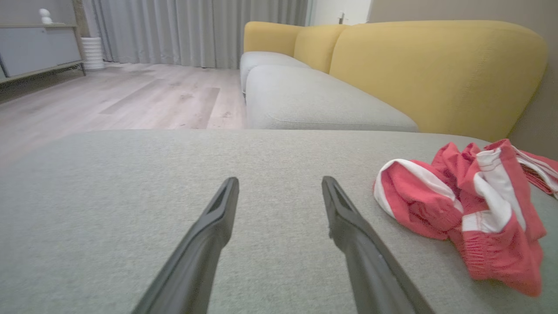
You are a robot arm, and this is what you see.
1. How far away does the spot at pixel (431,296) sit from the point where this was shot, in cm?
17.6 cm
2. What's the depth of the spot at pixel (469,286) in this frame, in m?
0.186 m
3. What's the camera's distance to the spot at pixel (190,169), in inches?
11.3 in
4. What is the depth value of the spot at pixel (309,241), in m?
0.208 m
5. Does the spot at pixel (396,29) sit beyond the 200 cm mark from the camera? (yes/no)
no
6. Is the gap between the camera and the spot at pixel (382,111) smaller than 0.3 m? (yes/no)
no
